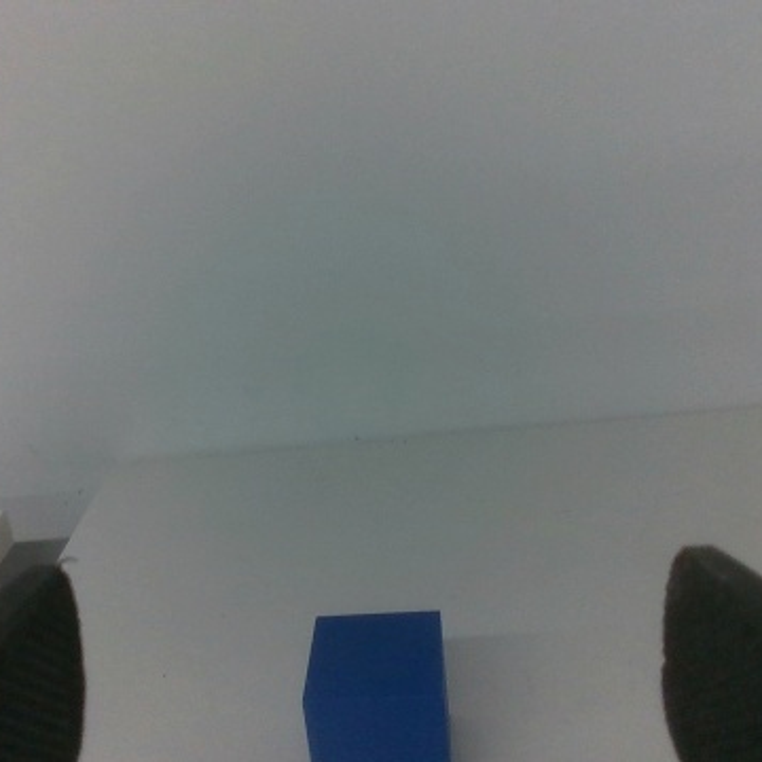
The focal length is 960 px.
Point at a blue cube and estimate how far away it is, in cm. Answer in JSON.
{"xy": [375, 697], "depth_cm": 33.6}
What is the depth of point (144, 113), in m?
0.572
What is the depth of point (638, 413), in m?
0.639
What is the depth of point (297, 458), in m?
0.641
